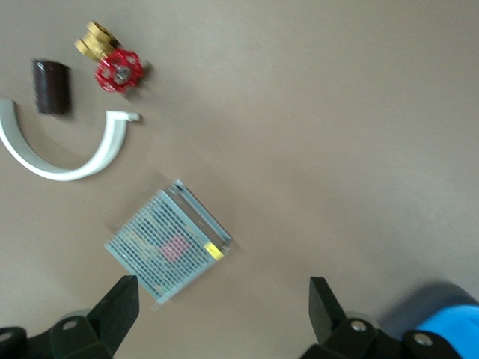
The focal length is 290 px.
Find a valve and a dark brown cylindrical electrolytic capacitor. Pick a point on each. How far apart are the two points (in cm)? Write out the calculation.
Valve: pixel (118, 71), depth ~ 29.9 cm
Dark brown cylindrical electrolytic capacitor: pixel (50, 74), depth ~ 32.9 cm
Offset in the image plane ~ 9.2 cm
Depth offset = 32.9 - 29.9 = 3.0 cm
Distance = sqrt(offset in the image plane**2 + depth offset**2) = sqrt(9.2**2 + 3.0**2) = 9.7 cm
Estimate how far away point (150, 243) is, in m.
0.340
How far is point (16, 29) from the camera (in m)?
0.346
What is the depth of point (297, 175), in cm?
33.0
